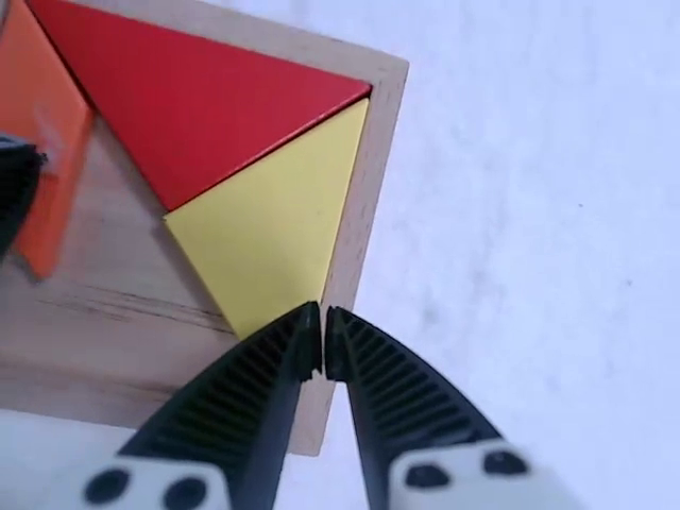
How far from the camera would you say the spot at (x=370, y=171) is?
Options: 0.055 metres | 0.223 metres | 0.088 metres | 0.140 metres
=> 0.140 metres
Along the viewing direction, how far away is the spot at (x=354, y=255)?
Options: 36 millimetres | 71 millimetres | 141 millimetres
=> 141 millimetres
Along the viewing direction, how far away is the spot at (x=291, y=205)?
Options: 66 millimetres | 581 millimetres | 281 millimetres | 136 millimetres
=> 136 millimetres
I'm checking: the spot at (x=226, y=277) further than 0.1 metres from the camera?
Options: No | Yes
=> Yes
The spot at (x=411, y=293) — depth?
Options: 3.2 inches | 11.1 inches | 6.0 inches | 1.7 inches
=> 6.0 inches
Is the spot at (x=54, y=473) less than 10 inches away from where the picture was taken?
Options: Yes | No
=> Yes
